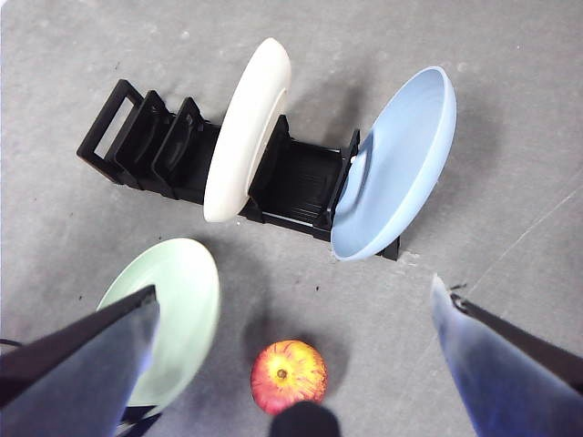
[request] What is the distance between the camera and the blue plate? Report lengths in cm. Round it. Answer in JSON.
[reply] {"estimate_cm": 41}
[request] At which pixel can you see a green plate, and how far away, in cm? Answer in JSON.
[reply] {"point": [168, 314], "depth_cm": 48}
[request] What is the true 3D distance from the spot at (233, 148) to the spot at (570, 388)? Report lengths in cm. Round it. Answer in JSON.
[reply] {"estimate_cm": 30}
